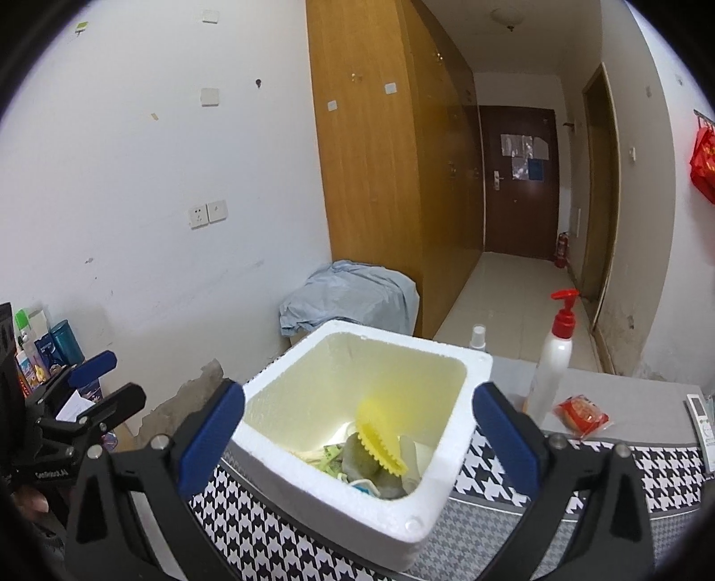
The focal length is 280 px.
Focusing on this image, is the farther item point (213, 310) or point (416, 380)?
point (213, 310)

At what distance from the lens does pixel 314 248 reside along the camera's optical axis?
1.552m

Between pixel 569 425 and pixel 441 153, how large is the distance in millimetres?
1646

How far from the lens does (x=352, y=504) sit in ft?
0.388

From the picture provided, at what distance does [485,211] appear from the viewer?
3.260 metres

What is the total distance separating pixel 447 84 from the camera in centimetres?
148.8

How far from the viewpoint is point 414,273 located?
4.762ft

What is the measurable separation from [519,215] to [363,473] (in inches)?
147.32

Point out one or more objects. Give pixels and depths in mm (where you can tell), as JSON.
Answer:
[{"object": "remote", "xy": [701, 424]}, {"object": "white foam stick", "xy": [408, 451], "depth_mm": 287}, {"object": "blue cloth", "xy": [349, 294], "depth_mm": 1333}, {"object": "yellow ridged sponge", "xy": [380, 443], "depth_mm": 214}, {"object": "red packet", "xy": [581, 414], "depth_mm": 267}, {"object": "small spray bottle", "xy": [477, 337], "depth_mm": 320}]

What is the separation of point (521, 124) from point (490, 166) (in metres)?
0.764

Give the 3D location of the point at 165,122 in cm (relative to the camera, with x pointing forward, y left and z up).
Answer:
(66.9, 73.5, 69.3)

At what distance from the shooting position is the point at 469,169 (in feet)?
7.453

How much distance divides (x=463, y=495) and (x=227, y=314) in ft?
3.773

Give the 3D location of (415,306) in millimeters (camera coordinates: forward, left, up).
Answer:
(1430, -306, -14)

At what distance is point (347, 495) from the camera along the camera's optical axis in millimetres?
124

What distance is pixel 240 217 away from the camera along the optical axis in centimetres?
109.8

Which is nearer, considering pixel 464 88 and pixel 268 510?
pixel 268 510

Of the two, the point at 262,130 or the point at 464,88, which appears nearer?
the point at 262,130
